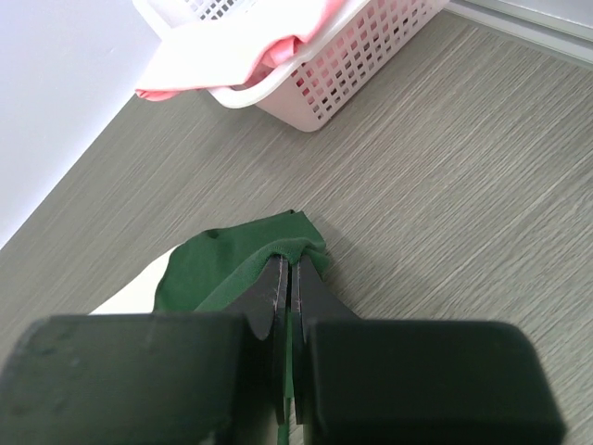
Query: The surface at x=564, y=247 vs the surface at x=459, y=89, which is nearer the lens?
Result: surface at x=564, y=247
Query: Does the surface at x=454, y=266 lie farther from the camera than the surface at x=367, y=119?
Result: no
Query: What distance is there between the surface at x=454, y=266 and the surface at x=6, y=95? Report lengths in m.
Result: 0.627
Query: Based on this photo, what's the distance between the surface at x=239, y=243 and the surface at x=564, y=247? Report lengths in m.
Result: 0.229
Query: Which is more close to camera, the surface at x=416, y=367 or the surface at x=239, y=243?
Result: surface at x=416, y=367
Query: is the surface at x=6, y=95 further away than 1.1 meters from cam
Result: no
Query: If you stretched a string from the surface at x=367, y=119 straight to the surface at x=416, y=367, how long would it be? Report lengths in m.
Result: 0.316
